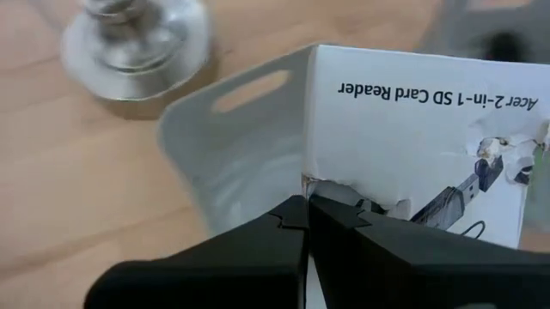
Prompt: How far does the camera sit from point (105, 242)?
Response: 8.8 inches

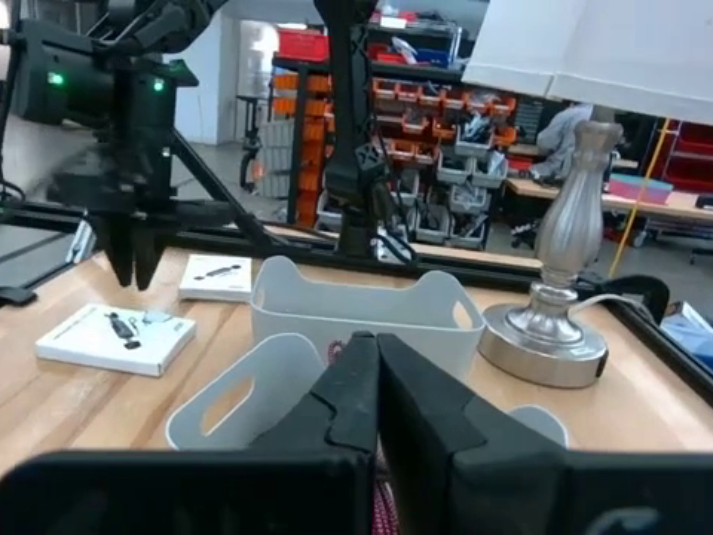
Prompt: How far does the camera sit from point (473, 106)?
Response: 82.7 inches

